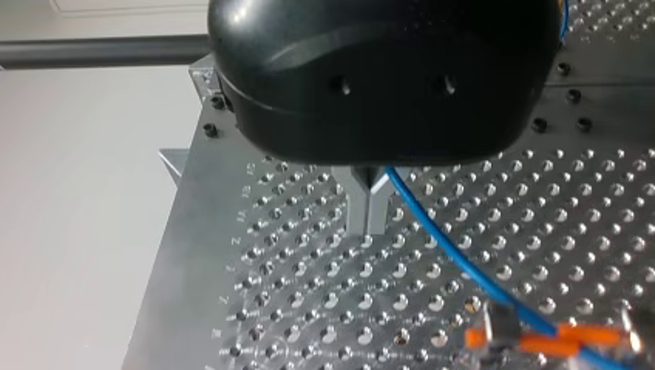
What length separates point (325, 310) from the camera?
0.27m

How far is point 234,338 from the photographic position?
262 mm

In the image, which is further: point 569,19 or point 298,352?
point 569,19

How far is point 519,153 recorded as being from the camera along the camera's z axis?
324 mm

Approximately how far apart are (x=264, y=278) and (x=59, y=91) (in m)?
1.63

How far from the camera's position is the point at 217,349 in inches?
10.20

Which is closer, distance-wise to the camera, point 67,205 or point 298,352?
point 298,352

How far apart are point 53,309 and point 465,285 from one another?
1.16 metres

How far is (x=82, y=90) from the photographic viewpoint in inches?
62.53

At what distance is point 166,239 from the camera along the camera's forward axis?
304 millimetres

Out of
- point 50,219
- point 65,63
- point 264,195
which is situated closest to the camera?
point 264,195

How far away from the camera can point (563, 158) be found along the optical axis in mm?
320

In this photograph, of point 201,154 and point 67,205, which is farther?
point 67,205

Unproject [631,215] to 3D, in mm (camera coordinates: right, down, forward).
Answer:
(184, 10, 291)

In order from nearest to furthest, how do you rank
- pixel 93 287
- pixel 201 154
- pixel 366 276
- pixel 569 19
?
pixel 366 276 < pixel 201 154 < pixel 569 19 < pixel 93 287

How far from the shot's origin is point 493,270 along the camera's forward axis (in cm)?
27.5

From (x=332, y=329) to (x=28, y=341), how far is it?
43.75 inches

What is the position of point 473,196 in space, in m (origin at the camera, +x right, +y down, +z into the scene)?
(0.092, -0.002, 0.306)

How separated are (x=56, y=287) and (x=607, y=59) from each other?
1.24 metres

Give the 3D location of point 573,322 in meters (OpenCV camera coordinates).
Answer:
(0.129, 0.066, 0.253)

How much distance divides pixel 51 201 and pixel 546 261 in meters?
1.39

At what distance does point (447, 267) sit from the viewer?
0.28 meters

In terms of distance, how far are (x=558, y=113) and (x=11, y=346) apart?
1233 millimetres
